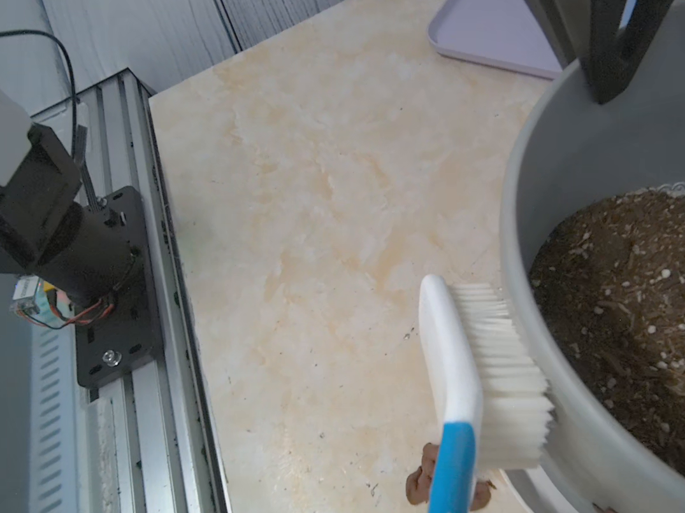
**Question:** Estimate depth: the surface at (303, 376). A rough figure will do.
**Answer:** 33 centimetres

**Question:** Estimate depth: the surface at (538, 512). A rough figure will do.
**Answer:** 22 centimetres

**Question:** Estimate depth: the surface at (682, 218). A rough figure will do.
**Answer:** 18 centimetres

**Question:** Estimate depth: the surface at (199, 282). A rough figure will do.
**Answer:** 42 centimetres

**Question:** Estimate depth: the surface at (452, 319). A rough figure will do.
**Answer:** 12 centimetres

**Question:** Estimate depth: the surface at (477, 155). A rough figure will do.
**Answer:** 37 centimetres

